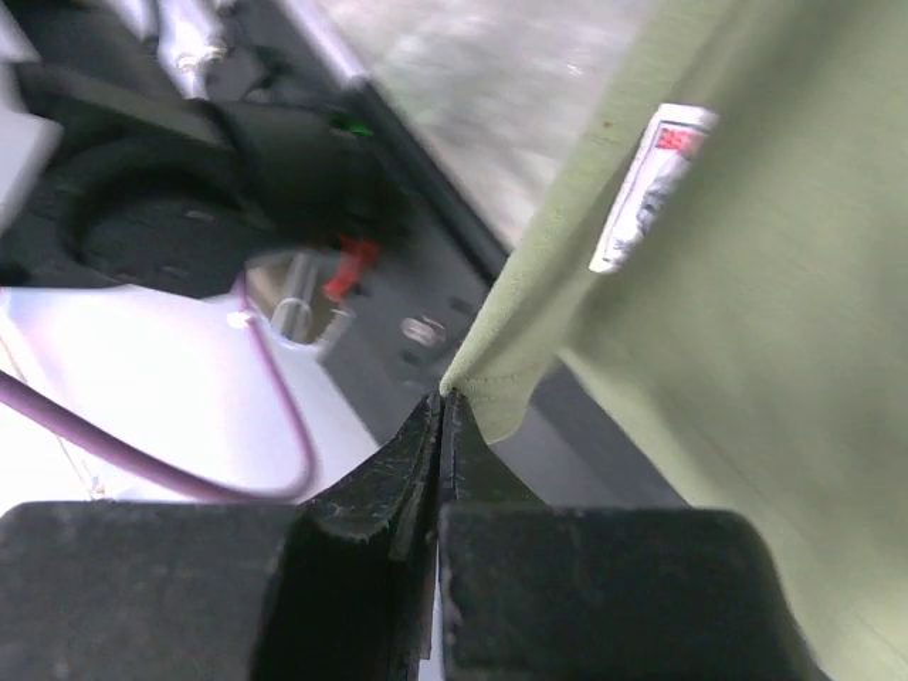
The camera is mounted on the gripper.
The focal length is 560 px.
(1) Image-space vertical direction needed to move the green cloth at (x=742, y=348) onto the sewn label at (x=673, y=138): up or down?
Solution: Up
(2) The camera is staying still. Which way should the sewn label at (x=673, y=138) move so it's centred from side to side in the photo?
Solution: Left
